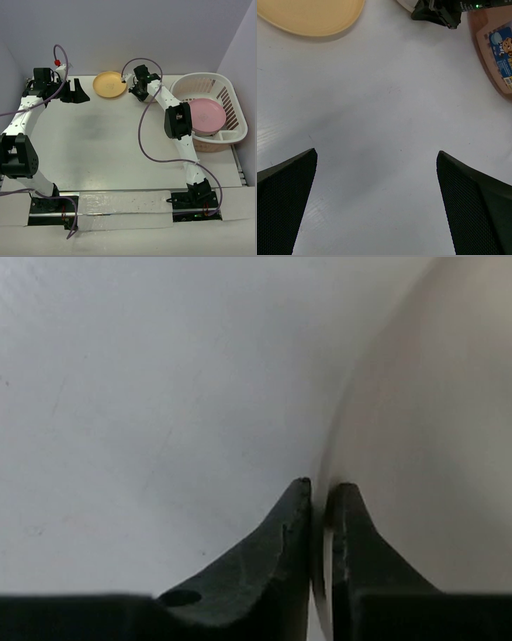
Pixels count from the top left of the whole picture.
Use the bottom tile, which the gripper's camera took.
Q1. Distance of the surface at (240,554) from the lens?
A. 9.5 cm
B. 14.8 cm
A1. A

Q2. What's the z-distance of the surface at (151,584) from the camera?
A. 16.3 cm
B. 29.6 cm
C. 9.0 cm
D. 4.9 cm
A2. A

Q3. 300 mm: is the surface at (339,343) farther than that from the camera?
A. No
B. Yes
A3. A

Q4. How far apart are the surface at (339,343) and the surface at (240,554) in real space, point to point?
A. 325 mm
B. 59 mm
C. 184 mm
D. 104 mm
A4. B

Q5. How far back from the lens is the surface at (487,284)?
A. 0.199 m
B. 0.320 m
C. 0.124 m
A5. C

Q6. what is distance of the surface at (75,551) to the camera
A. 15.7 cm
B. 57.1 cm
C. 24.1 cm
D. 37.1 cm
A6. A

